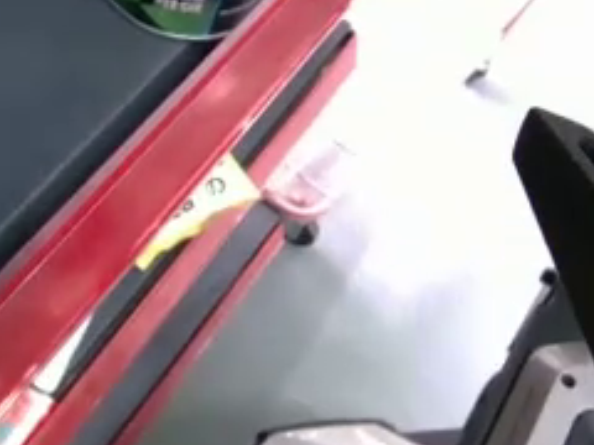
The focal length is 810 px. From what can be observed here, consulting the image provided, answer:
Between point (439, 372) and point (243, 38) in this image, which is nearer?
point (243, 38)

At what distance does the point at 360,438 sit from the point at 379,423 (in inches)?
1.91

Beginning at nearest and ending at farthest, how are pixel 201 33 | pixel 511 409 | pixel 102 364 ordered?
pixel 201 33 < pixel 511 409 < pixel 102 364

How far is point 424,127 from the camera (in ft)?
5.20

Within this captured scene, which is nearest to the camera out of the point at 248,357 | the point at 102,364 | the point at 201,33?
the point at 201,33

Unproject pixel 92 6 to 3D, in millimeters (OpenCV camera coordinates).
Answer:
(-70, -75, 269)

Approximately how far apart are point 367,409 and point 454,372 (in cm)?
17.3

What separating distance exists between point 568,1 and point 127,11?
1.78 meters

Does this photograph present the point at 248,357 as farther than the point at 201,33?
Yes

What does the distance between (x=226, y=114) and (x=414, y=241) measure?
117.1 cm

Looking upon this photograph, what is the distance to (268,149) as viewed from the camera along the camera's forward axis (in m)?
0.78

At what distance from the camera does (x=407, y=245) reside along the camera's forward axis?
143.6 cm

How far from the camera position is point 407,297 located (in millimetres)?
1386

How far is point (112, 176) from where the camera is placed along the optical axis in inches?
9.66

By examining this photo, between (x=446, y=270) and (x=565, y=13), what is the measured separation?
0.76 metres

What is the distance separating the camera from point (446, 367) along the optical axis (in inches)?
53.16

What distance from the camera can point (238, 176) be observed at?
0.72 m

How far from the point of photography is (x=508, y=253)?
1517mm

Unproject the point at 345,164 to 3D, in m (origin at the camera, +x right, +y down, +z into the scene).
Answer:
(0.071, -0.093, 1.324)

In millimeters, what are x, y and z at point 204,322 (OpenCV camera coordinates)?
(-130, 138, 1119)

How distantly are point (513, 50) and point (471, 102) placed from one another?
0.19 m

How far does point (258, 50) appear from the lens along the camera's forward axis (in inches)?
11.84
